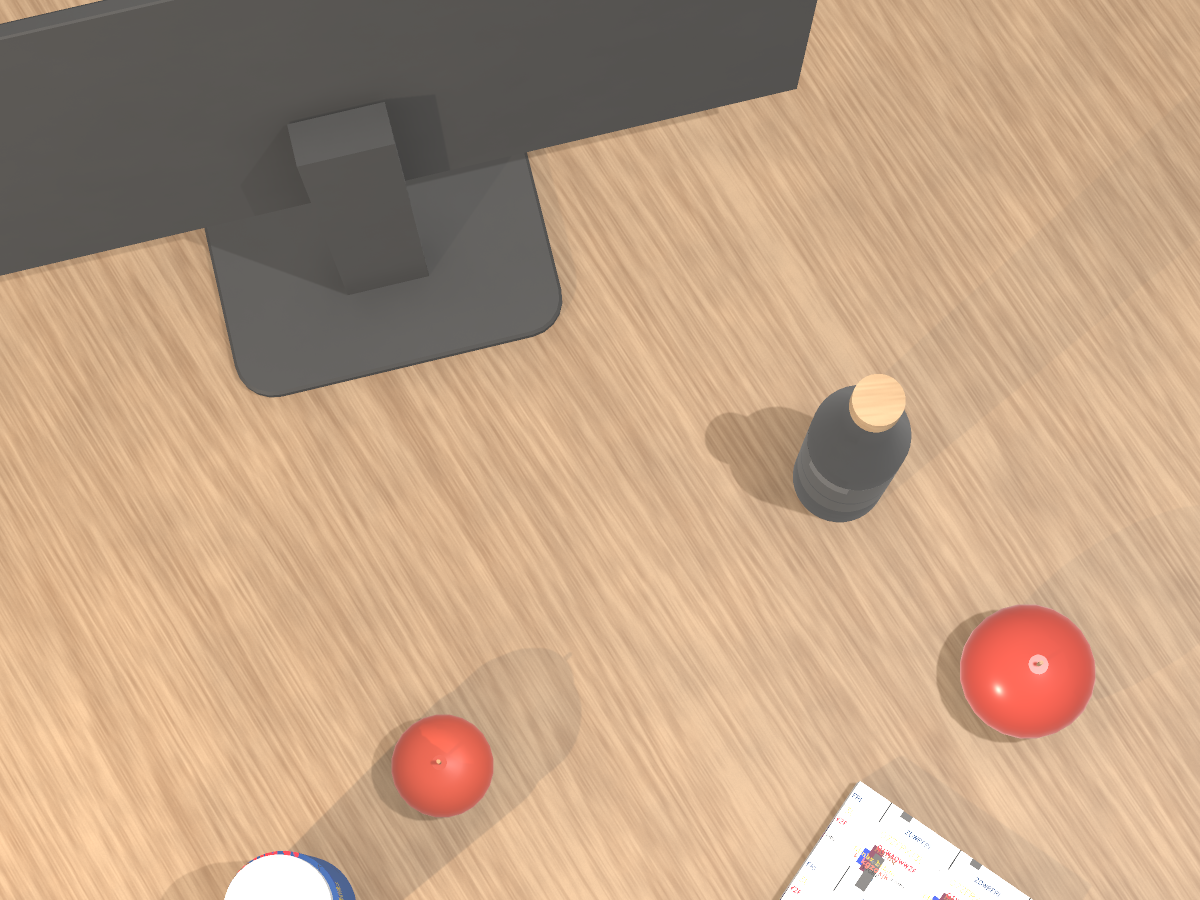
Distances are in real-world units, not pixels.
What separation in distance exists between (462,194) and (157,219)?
0.243 meters

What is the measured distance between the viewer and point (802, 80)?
161.8 centimetres

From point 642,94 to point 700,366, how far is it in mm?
228

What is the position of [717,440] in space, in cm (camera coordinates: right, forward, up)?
(7.7, 156.9, 0.6)

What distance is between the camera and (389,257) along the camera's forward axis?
1.519 m

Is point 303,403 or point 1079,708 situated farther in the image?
point 303,403

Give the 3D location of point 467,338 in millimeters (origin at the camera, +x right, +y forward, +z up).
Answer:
(-87, 1572, 73)

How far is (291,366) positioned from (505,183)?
0.613 ft

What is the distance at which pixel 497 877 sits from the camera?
1.513 m

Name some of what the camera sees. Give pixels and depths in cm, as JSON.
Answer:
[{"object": "monitor", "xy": [334, 102], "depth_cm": 130.7}]

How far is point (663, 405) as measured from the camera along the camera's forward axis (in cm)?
157.4

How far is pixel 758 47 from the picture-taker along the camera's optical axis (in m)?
1.387

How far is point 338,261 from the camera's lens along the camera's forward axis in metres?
1.501

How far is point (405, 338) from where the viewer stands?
1572 mm

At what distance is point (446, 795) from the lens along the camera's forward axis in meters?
1.470

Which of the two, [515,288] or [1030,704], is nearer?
[1030,704]

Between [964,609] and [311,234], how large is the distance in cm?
49.3
